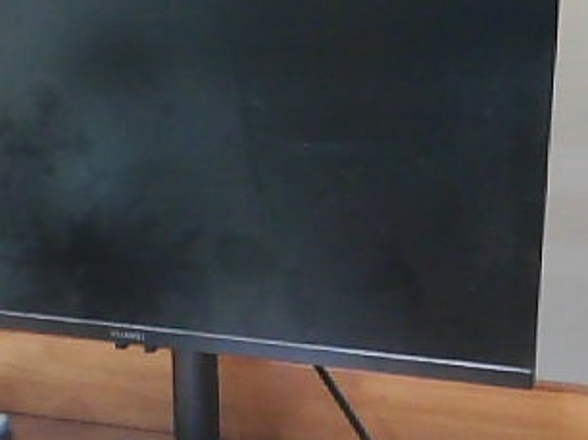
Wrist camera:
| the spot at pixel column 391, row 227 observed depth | 23.0 in. |
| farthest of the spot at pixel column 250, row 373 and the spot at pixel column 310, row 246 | The spot at pixel column 250, row 373. |
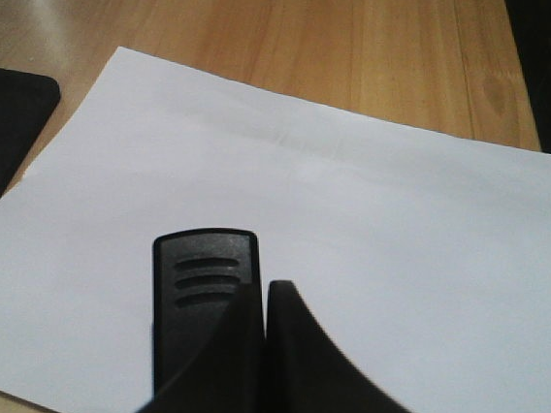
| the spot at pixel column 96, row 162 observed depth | 10.9 in. |
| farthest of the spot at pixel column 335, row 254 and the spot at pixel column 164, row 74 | The spot at pixel column 164, row 74. |
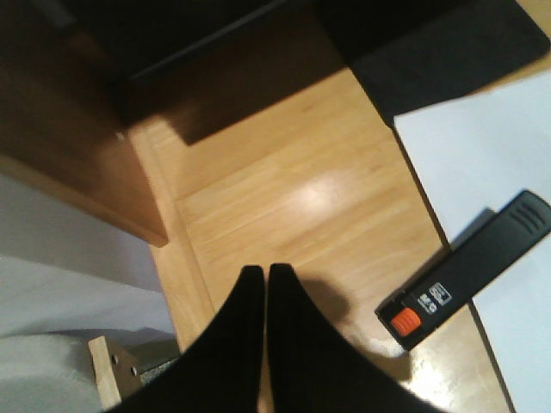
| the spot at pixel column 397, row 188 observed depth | 15.7 in. |
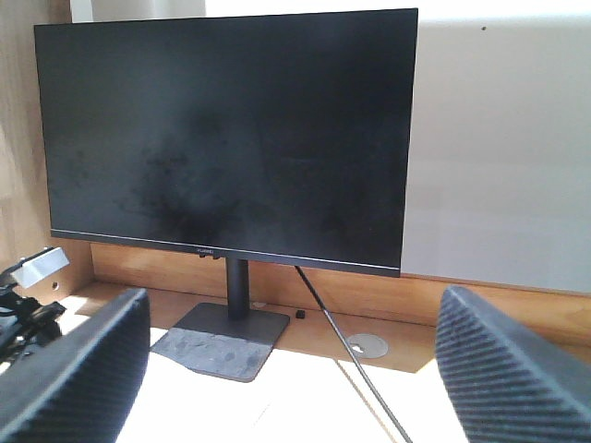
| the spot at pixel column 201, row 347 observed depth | 27.3 in. |
